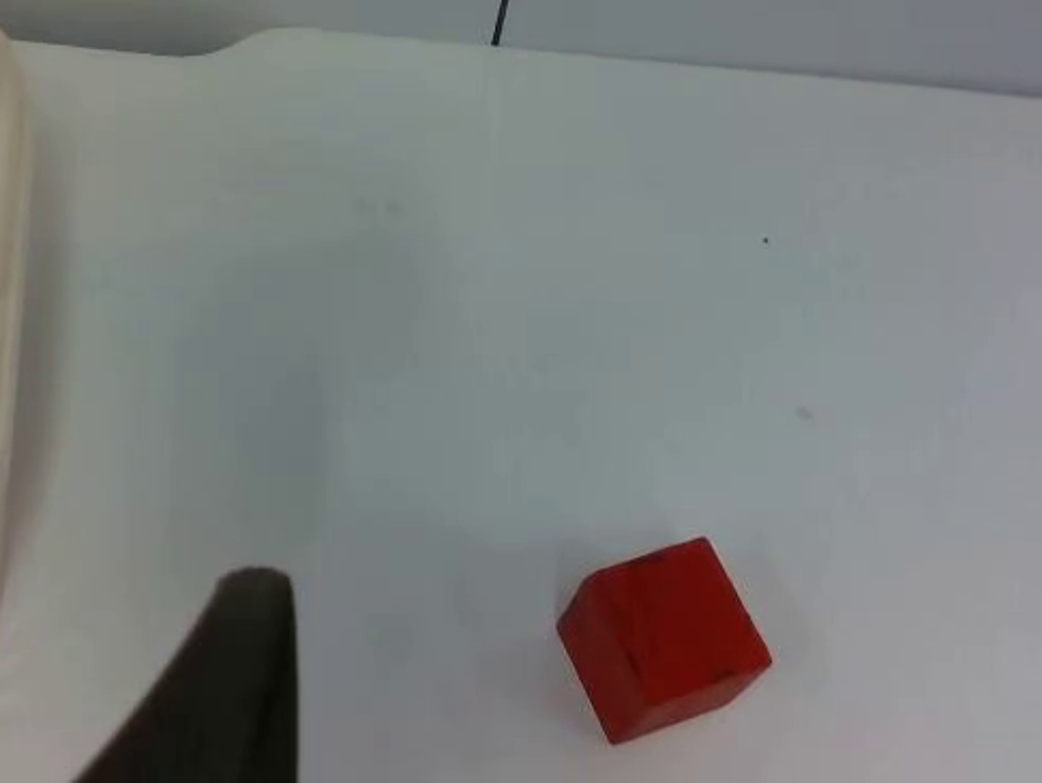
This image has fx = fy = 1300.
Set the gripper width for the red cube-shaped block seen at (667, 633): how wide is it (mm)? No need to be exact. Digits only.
69
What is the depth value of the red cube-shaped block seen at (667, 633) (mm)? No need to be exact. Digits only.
454
